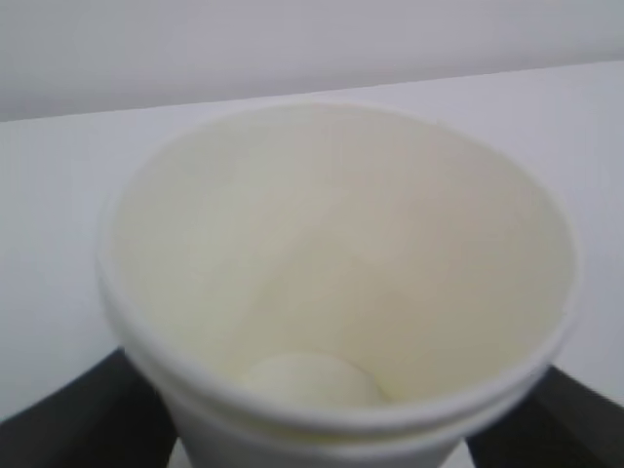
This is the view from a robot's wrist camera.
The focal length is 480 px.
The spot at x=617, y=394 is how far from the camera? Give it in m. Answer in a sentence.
The spot at x=617, y=394 appears at a camera distance of 0.160 m.
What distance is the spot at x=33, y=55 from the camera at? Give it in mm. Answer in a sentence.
The z-distance from the camera to the spot at x=33, y=55 is 270 mm.
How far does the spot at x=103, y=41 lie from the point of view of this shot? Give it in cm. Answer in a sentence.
Along the camera's viewing axis, the spot at x=103, y=41 is 27.9 cm out.
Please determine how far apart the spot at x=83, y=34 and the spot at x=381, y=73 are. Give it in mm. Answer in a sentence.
The distance of the spot at x=83, y=34 from the spot at x=381, y=73 is about 206 mm.
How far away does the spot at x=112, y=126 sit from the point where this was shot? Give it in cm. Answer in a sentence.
Seen from the camera, the spot at x=112, y=126 lies at a depth of 26.8 cm.
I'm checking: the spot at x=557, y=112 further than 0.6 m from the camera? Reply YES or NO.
NO
